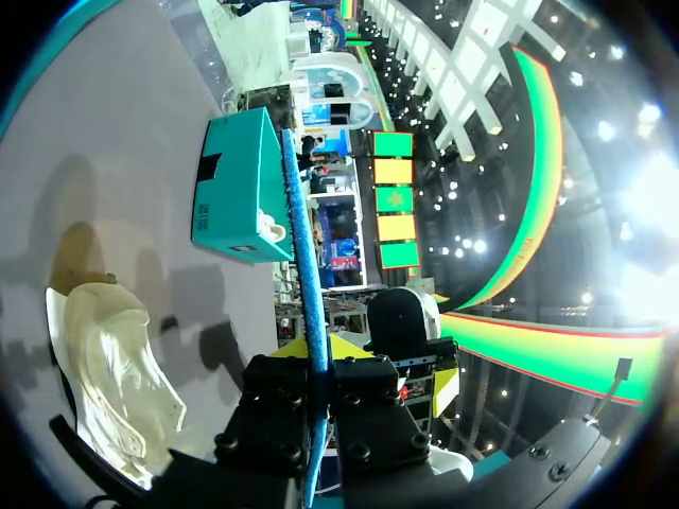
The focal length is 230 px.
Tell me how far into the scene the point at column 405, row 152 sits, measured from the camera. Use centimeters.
I'd say 673.0 centimeters.

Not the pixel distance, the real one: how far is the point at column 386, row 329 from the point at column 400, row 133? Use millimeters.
About 7759 millimeters, straight-line.

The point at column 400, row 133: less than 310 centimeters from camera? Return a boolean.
false

